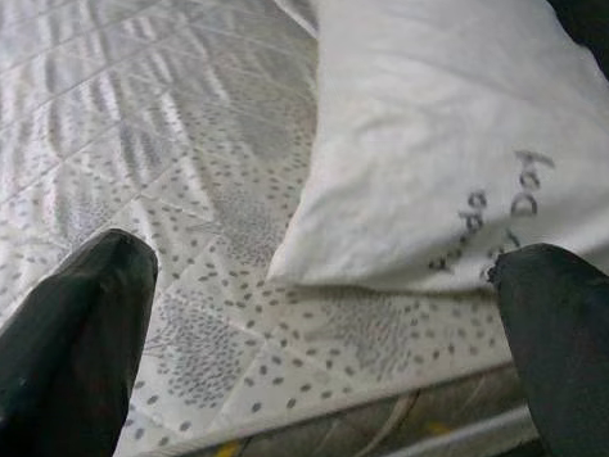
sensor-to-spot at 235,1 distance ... 0.90 m.
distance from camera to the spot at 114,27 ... 0.78 m.
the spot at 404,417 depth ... 0.42 m.
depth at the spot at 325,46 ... 0.62 m.
